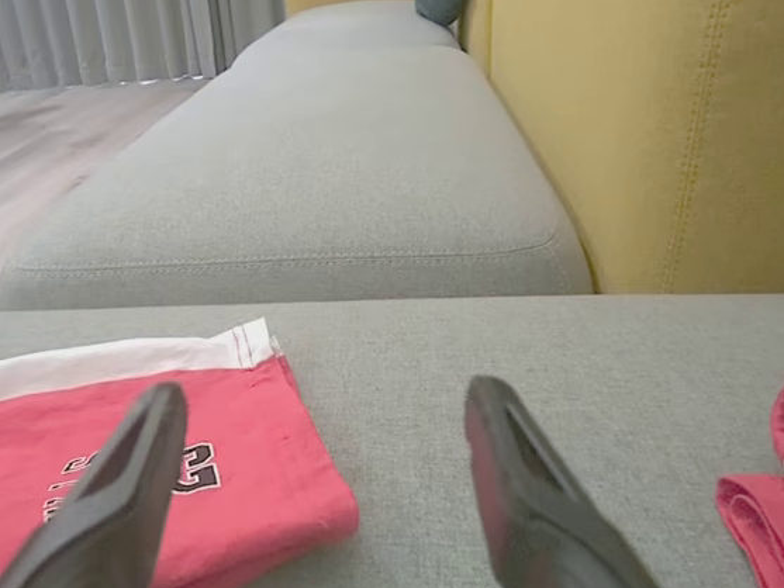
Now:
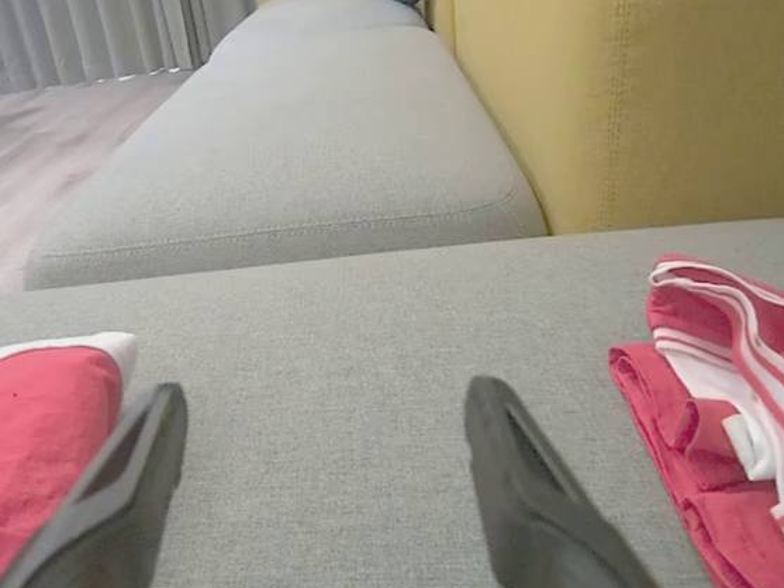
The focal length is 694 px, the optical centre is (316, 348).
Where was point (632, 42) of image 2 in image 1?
[721, 71]
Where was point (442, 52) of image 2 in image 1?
[477, 76]
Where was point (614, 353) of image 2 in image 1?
[726, 486]
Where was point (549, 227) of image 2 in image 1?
[596, 278]
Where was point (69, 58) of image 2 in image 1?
[93, 58]
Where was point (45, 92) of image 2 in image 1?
[66, 90]
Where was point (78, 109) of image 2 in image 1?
[96, 110]
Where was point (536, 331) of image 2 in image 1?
[609, 435]
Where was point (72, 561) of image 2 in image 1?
on the gripper
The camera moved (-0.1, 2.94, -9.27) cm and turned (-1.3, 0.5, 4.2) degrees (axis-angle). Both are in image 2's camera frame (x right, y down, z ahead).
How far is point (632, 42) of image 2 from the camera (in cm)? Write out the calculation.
Same point in image 1: (721, 71)
Lens distortion: small
Without the rotation = (721, 71) rotated by (1.3, -0.5, -4.2) degrees = (695, 25)
Shift in x = 695 − 632 = 63 px
Pixels from centre = 695 − 316 = 379 px
Depth = (focal length × move right − pixels from centre × move ahead) ÷ shift = (694 × (-0.1) − 379 × (-9.27)) ÷ 63 = (-69.4 − (-3513.33)) ÷ 63 = 3443.93 ÷ 63 = 54.7 cm
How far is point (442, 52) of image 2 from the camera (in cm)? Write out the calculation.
Same point in image 1: (477, 76)
Lens distortion: small
Without the rotation = (477, 76) rotated by (1.3, -0.5, -4.2) degrees = (451, 47)
Shift in x = 451 − 442 = 9 px, too small to triangulate
Depth by eye ≈ 127.4 cm
